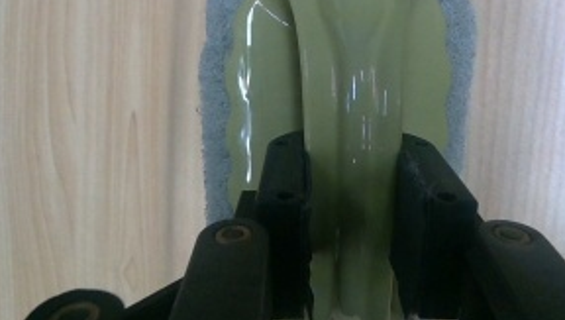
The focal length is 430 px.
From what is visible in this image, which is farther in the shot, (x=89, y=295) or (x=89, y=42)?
(x=89, y=42)

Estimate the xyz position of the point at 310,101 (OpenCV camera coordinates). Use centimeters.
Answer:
(0.6, -1.3, 9.4)

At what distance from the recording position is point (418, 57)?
0.107m

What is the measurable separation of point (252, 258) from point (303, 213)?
0.55 inches

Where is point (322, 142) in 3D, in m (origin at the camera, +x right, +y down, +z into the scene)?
(0.009, -0.004, 0.094)

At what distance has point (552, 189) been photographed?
18.4cm

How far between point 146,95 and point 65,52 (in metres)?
0.067

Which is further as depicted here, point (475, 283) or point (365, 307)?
point (365, 307)

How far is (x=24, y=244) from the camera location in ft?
1.016

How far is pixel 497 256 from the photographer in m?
0.065

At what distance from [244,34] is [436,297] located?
0.244 ft

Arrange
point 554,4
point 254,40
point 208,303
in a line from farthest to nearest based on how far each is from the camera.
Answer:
point 554,4 > point 254,40 > point 208,303

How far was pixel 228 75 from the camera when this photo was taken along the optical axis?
0.114 m

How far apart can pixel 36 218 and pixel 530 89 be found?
12.33 inches

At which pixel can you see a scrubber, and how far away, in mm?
(338, 38), 92 mm

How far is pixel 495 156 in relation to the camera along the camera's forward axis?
0.192 m

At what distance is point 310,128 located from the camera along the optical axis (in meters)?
0.094

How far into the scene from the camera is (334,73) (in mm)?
92
